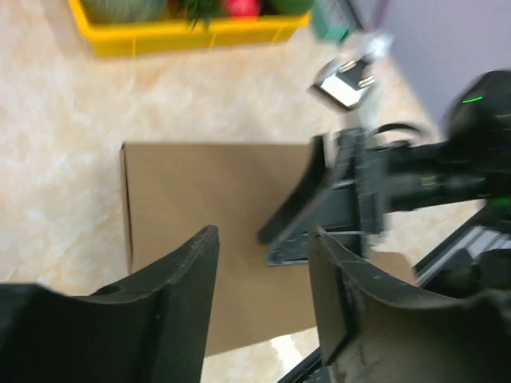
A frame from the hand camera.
<question>Ignoring the half of the frame that the melon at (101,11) is in, which half remains to look at, right or left?</question>
<answer>right</answer>
<question>Rotate the picture 90 degrees clockwise: which edge, bottom or top, is the melon now closer to?</question>
<answer>top</answer>
